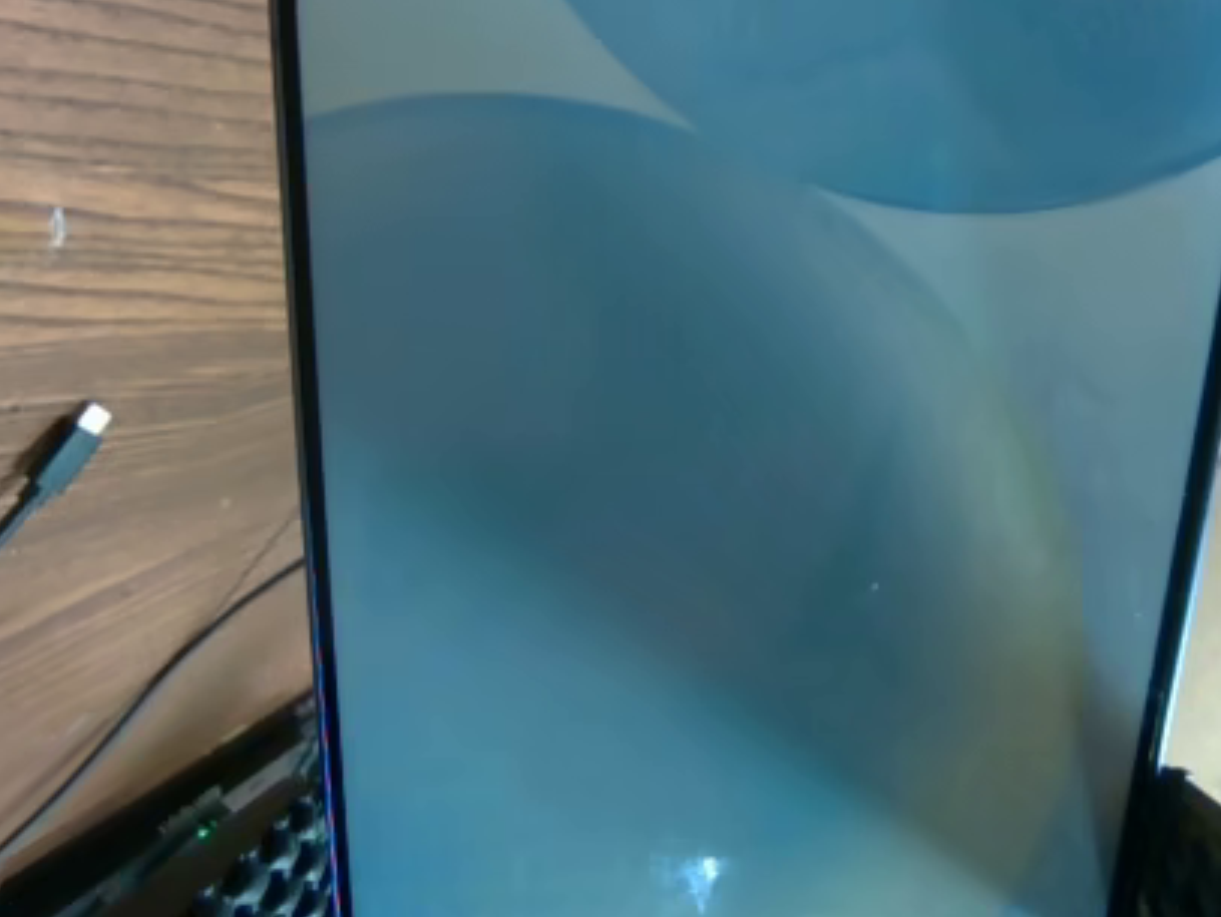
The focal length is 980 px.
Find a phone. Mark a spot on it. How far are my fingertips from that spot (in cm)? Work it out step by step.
Where the fingertips would meet: pixel (690, 831), depth ≈ 9.5 cm
Phone: pixel (774, 214), depth ≈ 7.4 cm
Ahead = object depth - fingertip depth = 7.4 - 9.5 = -2.1 cm
Right of the fingertips ≈ 0.7 cm
Down from the fingertips ≈ -5.4 cm
Straight-line distance = √(ahead² + right² + down²) = √((-2.1)² + 0.7² + (-5.4)²) = 5.8 cm
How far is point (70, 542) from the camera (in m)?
0.321
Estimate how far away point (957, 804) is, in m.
0.087
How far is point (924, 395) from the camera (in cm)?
7.7
